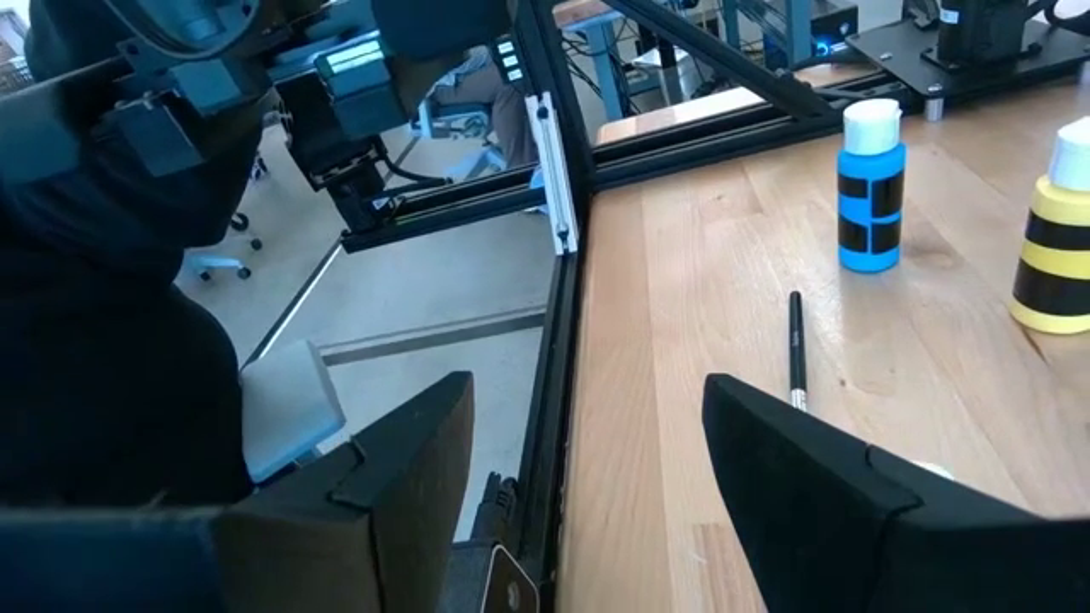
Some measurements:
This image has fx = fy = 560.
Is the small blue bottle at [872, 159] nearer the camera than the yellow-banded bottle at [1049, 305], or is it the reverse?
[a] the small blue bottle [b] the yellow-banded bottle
[b]
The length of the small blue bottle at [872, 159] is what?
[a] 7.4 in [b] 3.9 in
[b]
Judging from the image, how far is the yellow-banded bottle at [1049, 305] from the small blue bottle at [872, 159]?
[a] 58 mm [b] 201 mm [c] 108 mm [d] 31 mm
[c]
